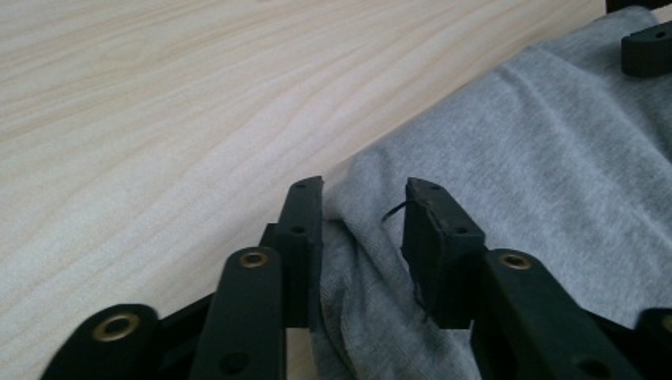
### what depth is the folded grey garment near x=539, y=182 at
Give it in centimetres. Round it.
Approximately 12 centimetres.

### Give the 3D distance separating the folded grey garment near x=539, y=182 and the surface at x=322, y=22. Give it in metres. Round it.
Roughly 0.14 metres in a straight line.

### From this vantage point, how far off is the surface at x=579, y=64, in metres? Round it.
0.16 metres, roughly.

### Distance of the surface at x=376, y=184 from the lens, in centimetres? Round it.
The depth is 10 centimetres.

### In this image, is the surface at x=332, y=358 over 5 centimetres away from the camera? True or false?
True.

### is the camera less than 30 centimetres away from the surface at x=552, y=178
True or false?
True.

